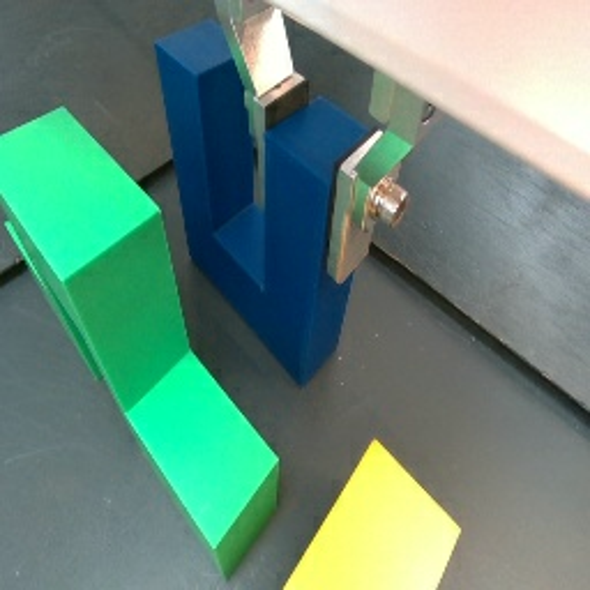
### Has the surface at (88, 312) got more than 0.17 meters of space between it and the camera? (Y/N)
N.

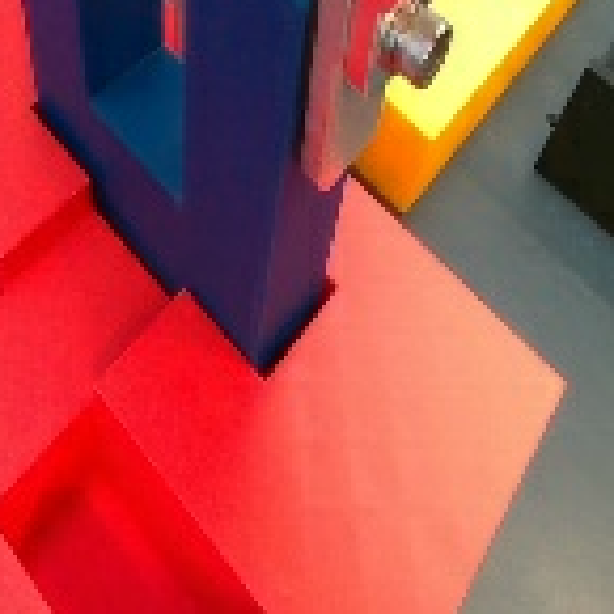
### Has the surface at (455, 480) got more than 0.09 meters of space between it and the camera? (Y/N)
Y.

